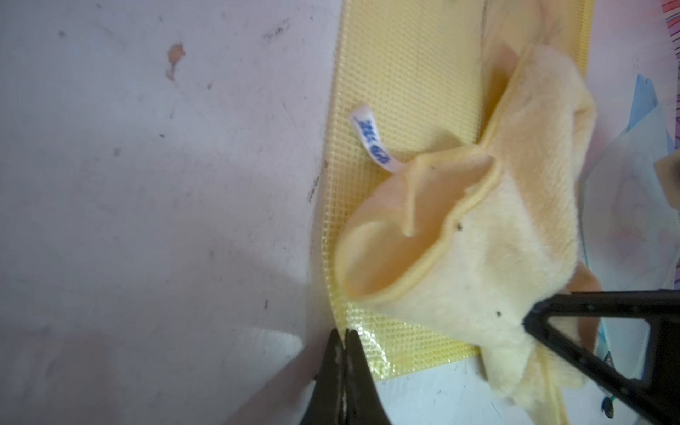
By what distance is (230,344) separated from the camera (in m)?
0.079

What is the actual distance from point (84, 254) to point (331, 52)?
0.097m

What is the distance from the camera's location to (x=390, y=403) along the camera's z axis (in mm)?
113

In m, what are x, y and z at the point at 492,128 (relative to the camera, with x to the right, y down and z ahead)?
(0.077, -0.038, 0.121)

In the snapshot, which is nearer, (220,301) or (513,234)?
(220,301)

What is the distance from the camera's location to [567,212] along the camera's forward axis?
0.113 m

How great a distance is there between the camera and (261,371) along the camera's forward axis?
0.084 m

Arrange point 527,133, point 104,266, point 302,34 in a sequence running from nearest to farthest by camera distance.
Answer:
1. point 104,266
2. point 302,34
3. point 527,133

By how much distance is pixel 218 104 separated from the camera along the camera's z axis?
0.246 ft

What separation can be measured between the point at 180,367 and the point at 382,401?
87 millimetres

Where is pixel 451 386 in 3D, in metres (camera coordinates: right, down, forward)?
(0.062, 0.092, 0.132)

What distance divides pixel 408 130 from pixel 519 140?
5.5 cm

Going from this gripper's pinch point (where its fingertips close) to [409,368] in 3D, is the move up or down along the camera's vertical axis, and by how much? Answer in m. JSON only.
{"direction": "down", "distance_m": 0.024}

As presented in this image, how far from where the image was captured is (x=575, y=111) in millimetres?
125

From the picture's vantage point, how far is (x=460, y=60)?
0.403 feet

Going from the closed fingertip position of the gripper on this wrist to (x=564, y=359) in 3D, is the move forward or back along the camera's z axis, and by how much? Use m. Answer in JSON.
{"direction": "forward", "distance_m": 0.030}

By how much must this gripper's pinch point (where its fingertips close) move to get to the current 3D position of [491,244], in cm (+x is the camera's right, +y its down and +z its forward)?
(6.0, -3.7, 0.0)

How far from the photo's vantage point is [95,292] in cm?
6.2

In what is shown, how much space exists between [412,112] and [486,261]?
6.7 centimetres

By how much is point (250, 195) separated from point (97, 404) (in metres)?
0.065

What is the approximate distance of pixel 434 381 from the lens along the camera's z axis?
126 millimetres

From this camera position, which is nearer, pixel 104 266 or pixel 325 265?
pixel 104 266

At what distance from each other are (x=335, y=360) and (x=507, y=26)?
7.65 inches

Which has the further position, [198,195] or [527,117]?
[527,117]

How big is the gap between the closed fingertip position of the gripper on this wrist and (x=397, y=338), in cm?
3.4

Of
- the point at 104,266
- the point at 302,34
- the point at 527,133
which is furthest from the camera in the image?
the point at 527,133

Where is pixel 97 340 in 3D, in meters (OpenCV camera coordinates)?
(-0.064, 0.032, 0.063)
